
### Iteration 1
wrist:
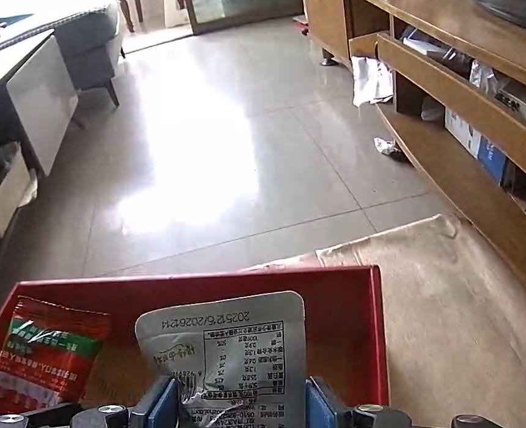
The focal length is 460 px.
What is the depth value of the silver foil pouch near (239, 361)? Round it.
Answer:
14 cm.
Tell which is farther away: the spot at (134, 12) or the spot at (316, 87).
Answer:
The spot at (134, 12).
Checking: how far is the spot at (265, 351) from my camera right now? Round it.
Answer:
14 cm.
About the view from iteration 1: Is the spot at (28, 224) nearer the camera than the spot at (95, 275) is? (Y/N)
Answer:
N.

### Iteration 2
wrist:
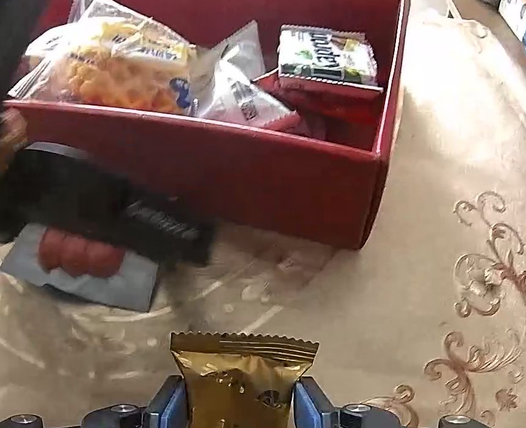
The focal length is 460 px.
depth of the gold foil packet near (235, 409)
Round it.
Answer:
13 cm.
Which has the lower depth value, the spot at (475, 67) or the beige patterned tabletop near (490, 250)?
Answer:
The beige patterned tabletop near (490, 250).
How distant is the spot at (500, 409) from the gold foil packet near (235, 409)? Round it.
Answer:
14 cm.
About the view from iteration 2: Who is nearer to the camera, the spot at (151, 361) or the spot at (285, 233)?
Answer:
The spot at (151, 361).
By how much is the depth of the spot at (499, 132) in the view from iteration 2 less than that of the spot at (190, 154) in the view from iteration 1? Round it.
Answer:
93 cm.
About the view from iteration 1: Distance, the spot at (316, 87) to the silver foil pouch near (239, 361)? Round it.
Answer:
145 cm.
